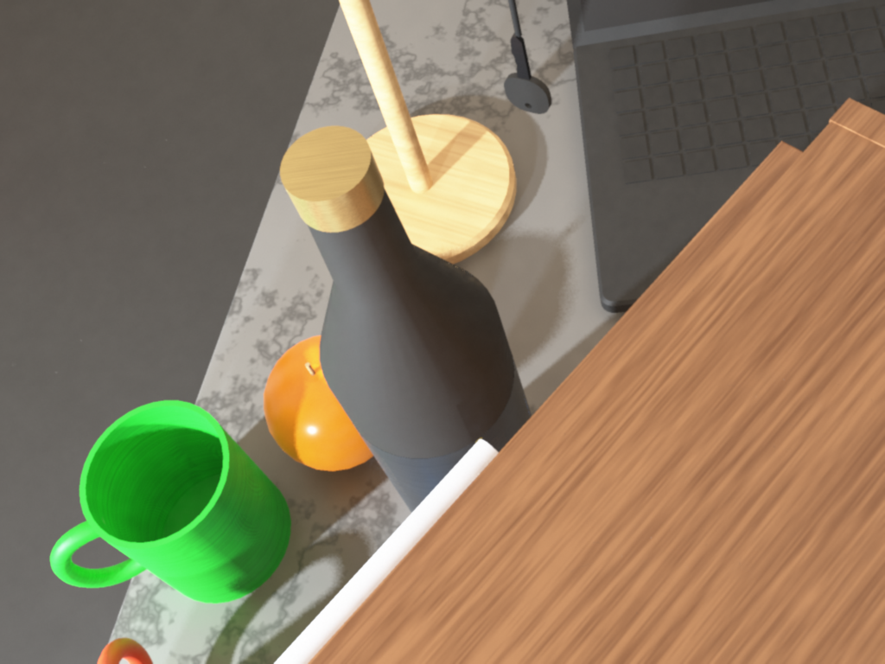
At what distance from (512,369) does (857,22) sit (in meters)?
0.392

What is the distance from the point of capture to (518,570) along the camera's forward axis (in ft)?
0.852

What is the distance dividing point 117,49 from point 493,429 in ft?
5.277

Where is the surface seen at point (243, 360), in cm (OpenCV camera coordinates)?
(-12.4, 1.8, 68.0)

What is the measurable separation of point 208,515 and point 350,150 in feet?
0.812

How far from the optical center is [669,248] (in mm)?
642

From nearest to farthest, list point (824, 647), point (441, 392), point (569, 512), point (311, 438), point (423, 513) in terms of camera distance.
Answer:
1. point (824, 647)
2. point (569, 512)
3. point (423, 513)
4. point (441, 392)
5. point (311, 438)

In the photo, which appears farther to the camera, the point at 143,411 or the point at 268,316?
the point at 268,316

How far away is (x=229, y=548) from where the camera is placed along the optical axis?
557 mm

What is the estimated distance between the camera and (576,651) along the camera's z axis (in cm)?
24.8

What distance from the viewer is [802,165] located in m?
0.299

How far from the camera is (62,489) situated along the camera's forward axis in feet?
4.779

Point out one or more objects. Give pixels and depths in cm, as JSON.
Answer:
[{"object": "mug", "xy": [167, 493], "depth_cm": 62.4}]

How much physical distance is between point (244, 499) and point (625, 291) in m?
0.247

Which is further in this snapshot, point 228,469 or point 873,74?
point 873,74

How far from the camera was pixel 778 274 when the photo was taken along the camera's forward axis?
11.18 inches

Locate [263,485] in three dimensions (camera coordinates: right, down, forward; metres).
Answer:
(-0.096, 0.082, 0.584)

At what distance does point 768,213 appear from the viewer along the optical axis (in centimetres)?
29.4
